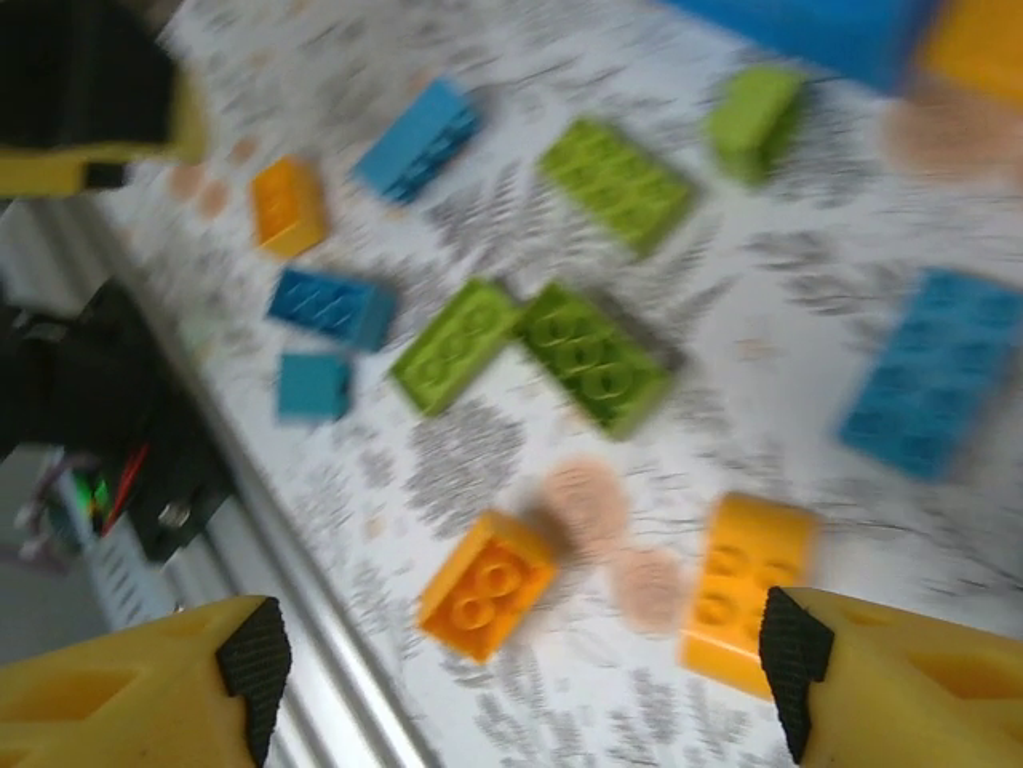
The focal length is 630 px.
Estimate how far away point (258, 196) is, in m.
0.351
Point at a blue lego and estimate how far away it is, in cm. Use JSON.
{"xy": [947, 359], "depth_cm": 18.9}
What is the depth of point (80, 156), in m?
0.215
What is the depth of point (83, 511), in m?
0.394
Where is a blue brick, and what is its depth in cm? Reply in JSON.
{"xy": [349, 311], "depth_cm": 31.0}
